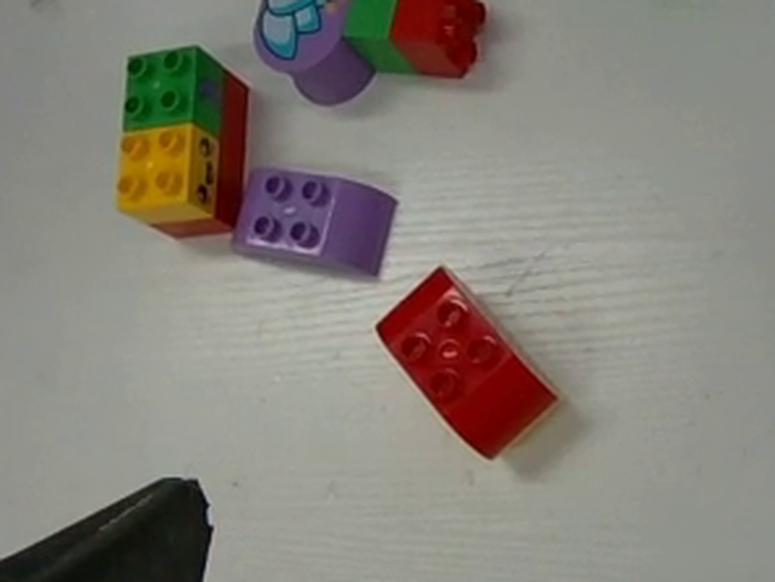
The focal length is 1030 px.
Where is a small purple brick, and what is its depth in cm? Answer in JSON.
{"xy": [301, 217], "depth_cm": 38.2}
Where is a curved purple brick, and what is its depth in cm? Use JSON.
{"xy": [301, 43], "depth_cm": 38.1}
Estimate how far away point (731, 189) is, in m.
0.355
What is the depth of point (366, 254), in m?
0.384
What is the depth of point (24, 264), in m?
0.439
